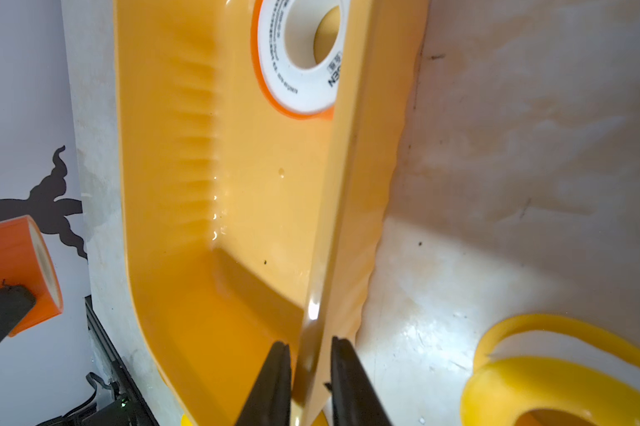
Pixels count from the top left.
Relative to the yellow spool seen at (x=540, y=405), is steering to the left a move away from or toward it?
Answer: Away from
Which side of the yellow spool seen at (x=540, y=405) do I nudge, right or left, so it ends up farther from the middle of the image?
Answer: Left
